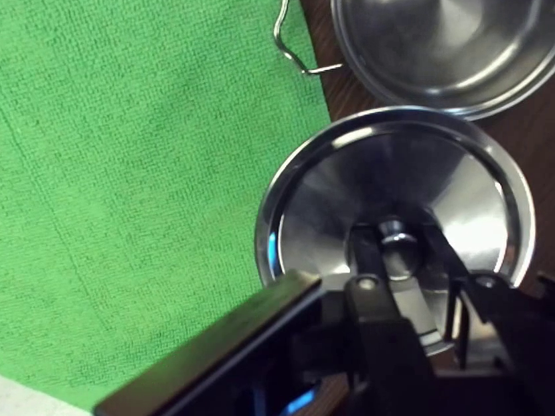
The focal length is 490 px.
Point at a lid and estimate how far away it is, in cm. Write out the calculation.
Position in the image: (348, 184)
Edge pixels: (279, 168), (528, 265)
Size in pixels = √((528 - 279)² + (265 - 168)²) = 267 px
True size ≈ 9.7 cm
Depth = focal length × true size / size in pixels = 490 × 9.7 / 267 = 17.8 cm
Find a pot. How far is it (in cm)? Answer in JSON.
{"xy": [442, 30], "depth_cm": 21.3}
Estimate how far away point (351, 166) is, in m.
0.171
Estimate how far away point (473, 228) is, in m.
0.178
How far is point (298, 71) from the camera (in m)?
0.222
